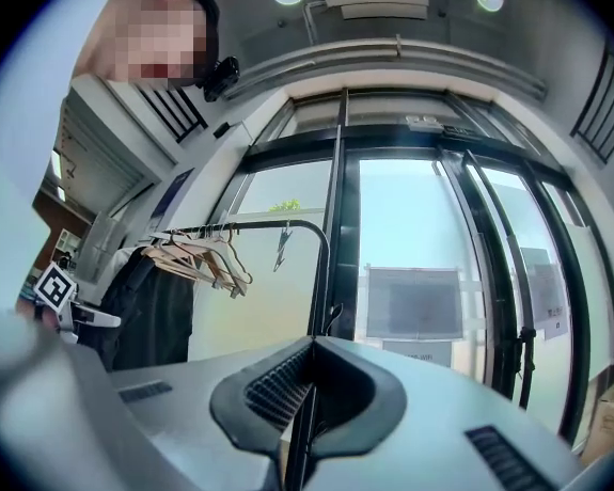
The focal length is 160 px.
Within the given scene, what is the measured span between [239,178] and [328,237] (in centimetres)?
109.4

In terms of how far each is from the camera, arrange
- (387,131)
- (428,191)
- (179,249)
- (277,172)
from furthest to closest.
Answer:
(277,172), (387,131), (428,191), (179,249)

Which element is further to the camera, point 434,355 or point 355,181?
point 355,181

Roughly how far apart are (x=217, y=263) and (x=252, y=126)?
1.608 m

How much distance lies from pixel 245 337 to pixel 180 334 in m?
0.318

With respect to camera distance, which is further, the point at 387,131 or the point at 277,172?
the point at 277,172

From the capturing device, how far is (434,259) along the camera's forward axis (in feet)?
1.973

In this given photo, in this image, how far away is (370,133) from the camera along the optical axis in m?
1.044

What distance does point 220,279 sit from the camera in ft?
1.821

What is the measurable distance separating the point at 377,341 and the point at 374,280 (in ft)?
0.824

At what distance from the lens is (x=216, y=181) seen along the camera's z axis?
114.0 cm

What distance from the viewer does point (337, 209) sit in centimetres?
80.5

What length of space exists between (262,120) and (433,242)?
2.045 m

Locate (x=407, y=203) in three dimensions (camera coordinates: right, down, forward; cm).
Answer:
(54.3, -23.6, 77.5)

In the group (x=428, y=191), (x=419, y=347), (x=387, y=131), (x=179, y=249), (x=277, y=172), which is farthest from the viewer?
(x=277, y=172)

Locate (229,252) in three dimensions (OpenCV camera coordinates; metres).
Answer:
(-0.291, 0.024, 0.574)

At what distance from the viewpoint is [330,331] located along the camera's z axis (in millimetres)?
594

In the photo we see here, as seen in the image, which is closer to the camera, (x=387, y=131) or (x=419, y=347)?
(x=419, y=347)

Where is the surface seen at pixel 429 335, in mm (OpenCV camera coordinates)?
(475, 348, 473)

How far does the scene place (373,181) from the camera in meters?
0.912

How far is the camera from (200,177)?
3.276ft

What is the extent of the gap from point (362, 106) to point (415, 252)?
238.6 centimetres

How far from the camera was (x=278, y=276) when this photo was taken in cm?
80.4
